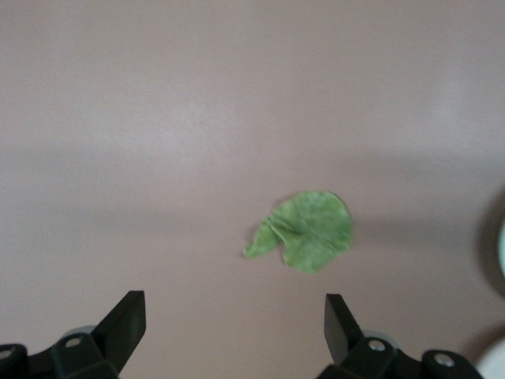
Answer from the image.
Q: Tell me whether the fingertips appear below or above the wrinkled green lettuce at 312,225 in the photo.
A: below
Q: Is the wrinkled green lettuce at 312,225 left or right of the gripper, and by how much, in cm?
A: 8.8 centimetres right
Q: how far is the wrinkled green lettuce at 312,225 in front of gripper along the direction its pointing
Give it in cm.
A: 24.8 centimetres
